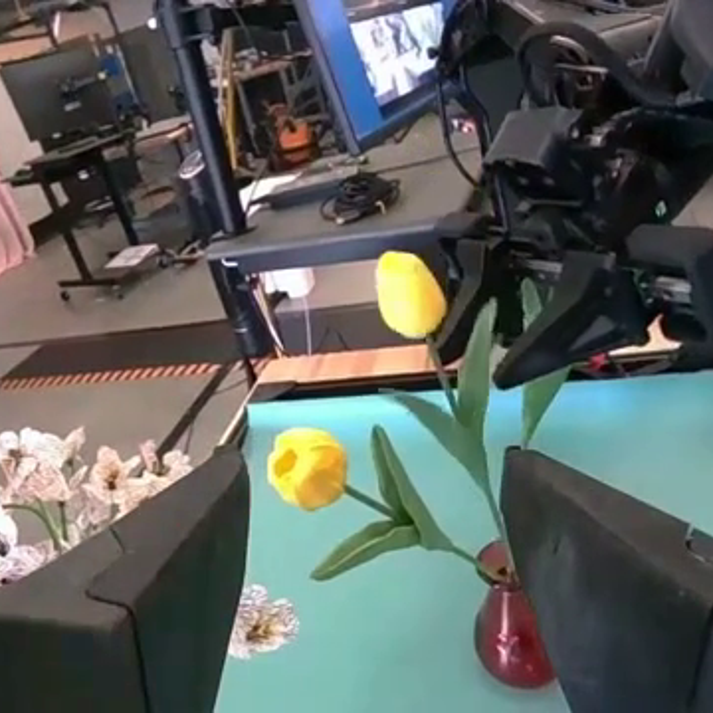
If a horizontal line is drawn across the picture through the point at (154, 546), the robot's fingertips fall above it.
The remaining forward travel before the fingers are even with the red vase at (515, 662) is 25 cm.
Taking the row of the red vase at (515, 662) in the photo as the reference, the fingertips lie above it.
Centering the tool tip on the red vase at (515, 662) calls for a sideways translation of 12 cm right.
